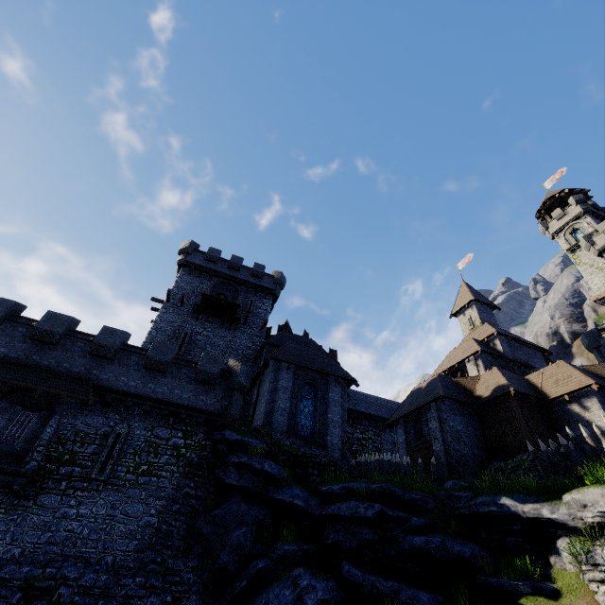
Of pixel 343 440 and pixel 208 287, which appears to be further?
pixel 208 287

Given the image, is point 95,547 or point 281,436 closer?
point 95,547

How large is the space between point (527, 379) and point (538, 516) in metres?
15.4

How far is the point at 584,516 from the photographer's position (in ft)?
34.6

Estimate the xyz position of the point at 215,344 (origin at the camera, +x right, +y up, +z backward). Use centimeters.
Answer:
(-786, -378, -2720)

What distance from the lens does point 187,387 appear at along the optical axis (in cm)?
1833

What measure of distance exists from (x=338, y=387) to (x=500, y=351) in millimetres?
17391

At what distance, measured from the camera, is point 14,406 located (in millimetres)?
15359

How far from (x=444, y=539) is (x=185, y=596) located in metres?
11.2

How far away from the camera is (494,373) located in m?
23.0

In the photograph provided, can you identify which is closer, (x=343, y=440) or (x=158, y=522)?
(x=158, y=522)

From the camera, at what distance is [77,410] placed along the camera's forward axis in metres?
16.0

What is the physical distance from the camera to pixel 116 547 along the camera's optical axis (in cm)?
1350

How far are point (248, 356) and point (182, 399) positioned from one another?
1013 centimetres

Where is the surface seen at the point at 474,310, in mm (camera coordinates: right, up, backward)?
(21252, -995, -37469)

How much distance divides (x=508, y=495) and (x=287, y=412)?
12.0 m

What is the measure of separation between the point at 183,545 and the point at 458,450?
54.8 ft

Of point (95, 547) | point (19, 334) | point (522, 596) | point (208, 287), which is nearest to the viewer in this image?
point (522, 596)

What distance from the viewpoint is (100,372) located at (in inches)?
671

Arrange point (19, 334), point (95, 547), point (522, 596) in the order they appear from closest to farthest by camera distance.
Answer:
point (522, 596), point (95, 547), point (19, 334)

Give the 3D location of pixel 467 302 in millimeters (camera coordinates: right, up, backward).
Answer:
(20892, -60, -38312)

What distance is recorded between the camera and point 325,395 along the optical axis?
21781 millimetres

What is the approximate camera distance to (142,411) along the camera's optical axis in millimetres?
17016
